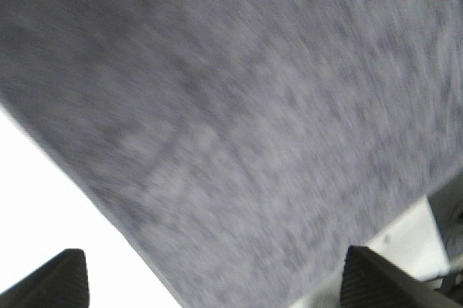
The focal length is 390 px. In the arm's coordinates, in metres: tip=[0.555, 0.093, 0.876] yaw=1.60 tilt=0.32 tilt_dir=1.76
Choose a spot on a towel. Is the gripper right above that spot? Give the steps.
Towel: pixel (257, 157)
Where the gripper would land: (142, 154)
Error right in the image ≈ 0.083 m
Error up in the image ≈ -0.008 m
Image right, in the arm's axes = (cos(yaw), sin(yaw)) = (cos(1.60), sin(1.60)) = (-0.029, 1.000)
Image up, in the arm's axes = (-sin(yaw), cos(yaw)) = (-1.000, -0.029)
Move = error right · image right + error up · image up = 0.083 · (-0.029, 1.000) + (-0.008) · (-1.000, -0.029) = (0.006, 0.083) m
New position = tip + move = (0.555, 0.093) + (0.006, 0.083) = (0.561, 0.176) m
Distance to move = √(0.006² + 0.083²) = 0.083 m
Lined up (within 0.02 m)? 0.083 ≥ 0.02, so no
